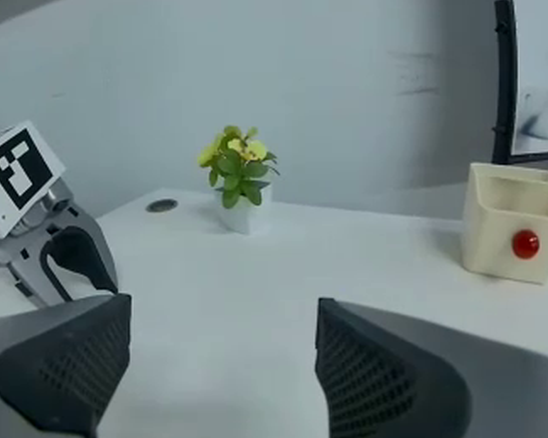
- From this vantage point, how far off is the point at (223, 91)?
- 596 millimeters.
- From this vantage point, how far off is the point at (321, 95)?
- 639 millimeters.
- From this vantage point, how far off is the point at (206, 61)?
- 553 millimeters.
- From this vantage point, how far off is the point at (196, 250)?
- 355 millimeters.
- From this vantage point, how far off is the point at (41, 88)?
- 489 millimeters.
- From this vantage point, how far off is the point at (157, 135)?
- 620 millimeters.
